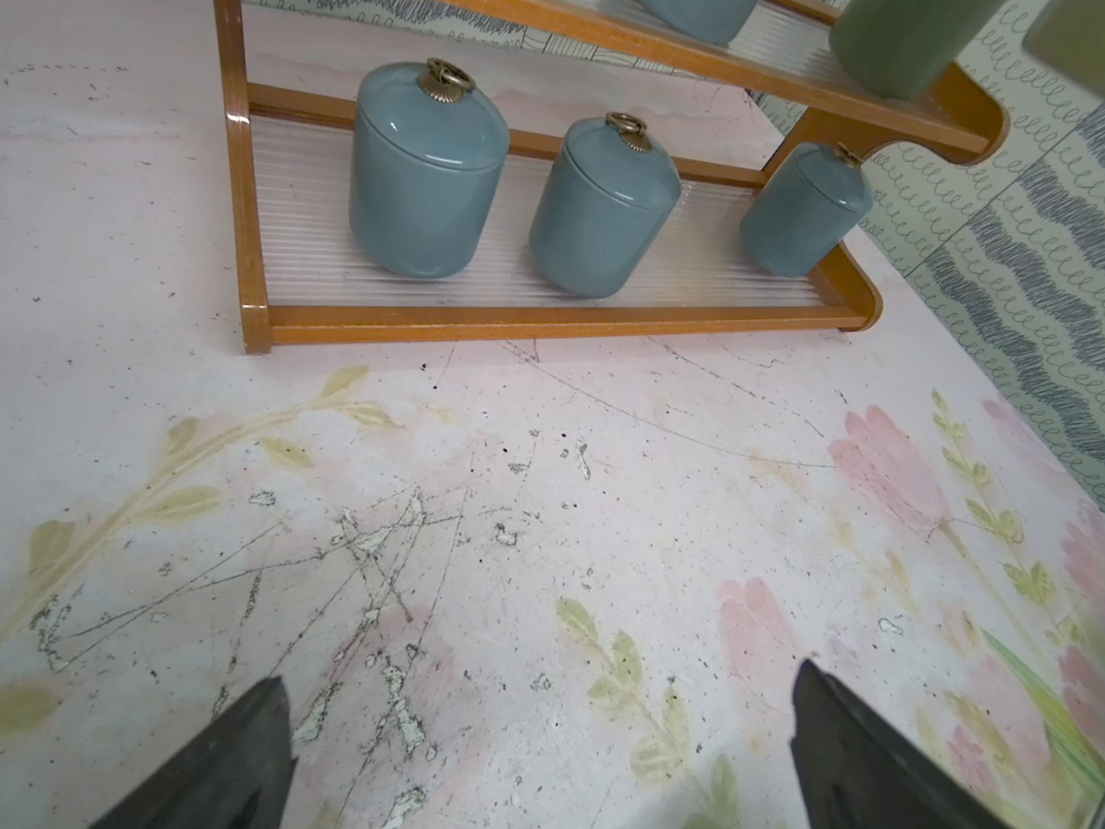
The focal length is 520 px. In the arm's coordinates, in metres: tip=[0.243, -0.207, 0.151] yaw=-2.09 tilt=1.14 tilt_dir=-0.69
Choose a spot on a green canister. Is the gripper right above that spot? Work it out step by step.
Green canister: at (920, 6)
Where the gripper would land: (419, 773)
Gap right in the picture ~ 0.208 m
Gap up in the picture ~ 0.341 m
Picture right, in the arm's axes = (cos(yaw), sin(yaw)) = (cos(-2.09), sin(-2.09)) = (-0.496, -0.868)
Picture up, in the arm's axes = (-sin(yaw), cos(yaw)) = (0.868, -0.496)
Move = gap right * picture right + gap up * picture up = 0.208 * (-0.496, -0.868) + 0.341 * (0.868, -0.496) = (0.193, -0.350) m
New position = tip + move = (0.243, -0.207) + (0.193, -0.350) = (0.436, -0.557) m
Length of the move = sqrt(0.193**2 + (-0.350)**2) = 0.400 m
Lined up (within 0.02 m)? 0.400 >= 0.02, so no
